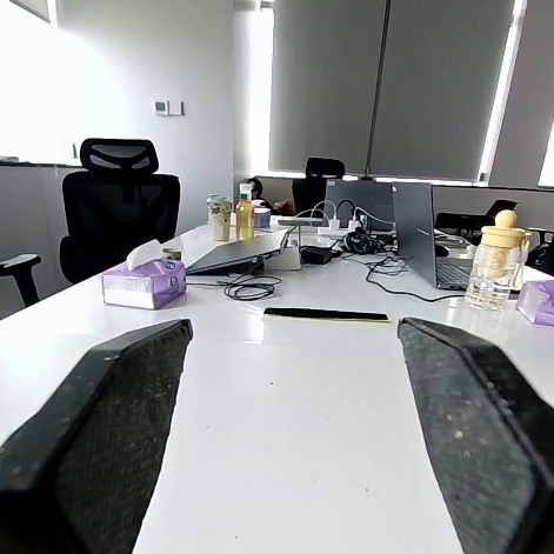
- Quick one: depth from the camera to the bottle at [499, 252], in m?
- 0.654 metres.
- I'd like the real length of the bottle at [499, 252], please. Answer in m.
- 0.181 metres.
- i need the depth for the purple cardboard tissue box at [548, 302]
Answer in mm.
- 621 millimetres.
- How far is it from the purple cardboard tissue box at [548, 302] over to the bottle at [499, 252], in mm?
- 118 millimetres.
